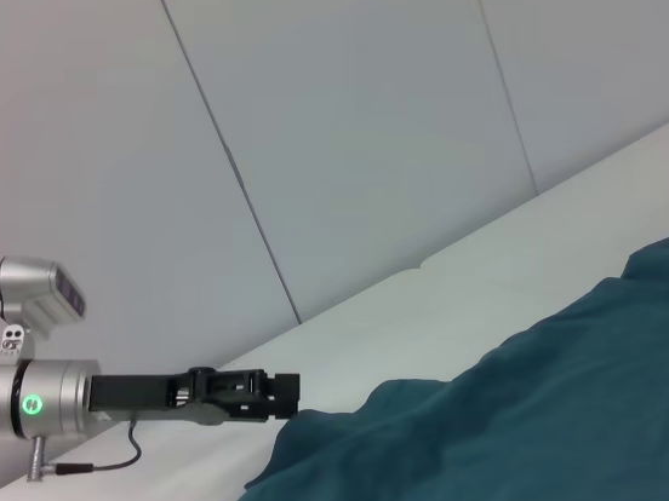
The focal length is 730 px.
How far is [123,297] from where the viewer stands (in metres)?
0.817

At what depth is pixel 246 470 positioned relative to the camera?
1.958ft

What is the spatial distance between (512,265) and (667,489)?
0.416 metres

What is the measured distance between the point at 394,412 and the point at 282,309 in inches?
13.70

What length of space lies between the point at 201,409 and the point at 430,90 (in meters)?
0.572

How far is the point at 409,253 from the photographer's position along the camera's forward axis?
0.948 metres

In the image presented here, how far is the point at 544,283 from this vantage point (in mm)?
713

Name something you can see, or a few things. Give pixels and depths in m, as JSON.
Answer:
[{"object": "pale panelled wall", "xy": [367, 111], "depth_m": 0.901}]

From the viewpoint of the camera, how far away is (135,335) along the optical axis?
827 mm

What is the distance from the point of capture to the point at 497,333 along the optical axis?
65.0cm

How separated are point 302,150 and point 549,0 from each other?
39.8 cm

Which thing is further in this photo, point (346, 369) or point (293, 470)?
point (346, 369)

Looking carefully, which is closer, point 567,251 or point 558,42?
point 567,251

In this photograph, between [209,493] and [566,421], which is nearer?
[566,421]

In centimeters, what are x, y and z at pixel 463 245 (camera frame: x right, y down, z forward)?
(16.2, -0.7, 91.9)

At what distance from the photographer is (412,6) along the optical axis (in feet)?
2.970

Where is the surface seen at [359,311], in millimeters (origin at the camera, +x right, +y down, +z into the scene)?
(28, 70, 838)

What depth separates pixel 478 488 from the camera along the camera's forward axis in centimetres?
44.2
